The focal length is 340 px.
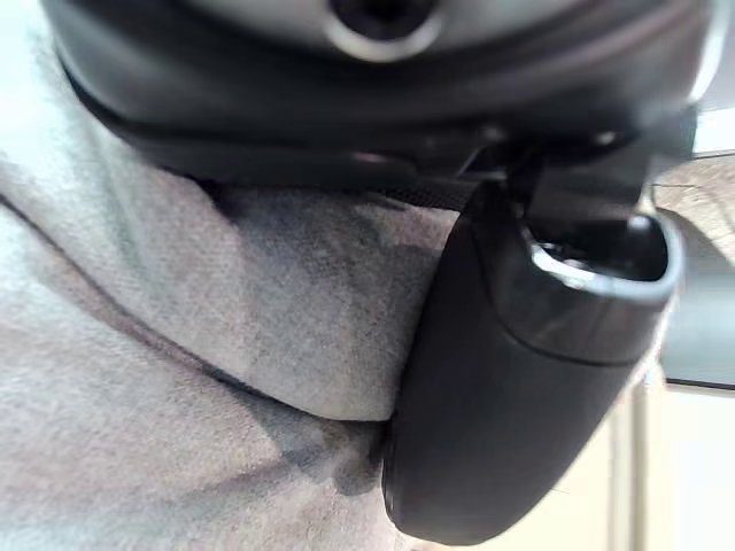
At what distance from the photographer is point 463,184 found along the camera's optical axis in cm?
6.3

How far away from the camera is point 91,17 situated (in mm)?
40

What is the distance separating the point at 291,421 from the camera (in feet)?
0.253

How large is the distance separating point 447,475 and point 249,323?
0.179 feet

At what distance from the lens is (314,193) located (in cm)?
6.7

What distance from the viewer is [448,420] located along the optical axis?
7.1 centimetres

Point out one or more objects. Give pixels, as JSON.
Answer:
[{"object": "fabric", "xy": [139, 380]}]

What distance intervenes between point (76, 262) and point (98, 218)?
0.042ft

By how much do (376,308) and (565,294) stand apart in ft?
0.114

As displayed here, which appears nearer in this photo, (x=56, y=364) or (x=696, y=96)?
(x=696, y=96)

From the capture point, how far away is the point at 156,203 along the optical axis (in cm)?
6.6

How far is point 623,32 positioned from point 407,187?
0.037 m

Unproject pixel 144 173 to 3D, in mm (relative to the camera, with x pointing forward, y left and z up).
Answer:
(66, 46, 23)

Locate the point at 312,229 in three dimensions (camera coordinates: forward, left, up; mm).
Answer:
(67, 14, 13)

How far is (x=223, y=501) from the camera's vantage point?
78 millimetres

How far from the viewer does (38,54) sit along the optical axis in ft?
0.238

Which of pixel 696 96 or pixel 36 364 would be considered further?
pixel 36 364
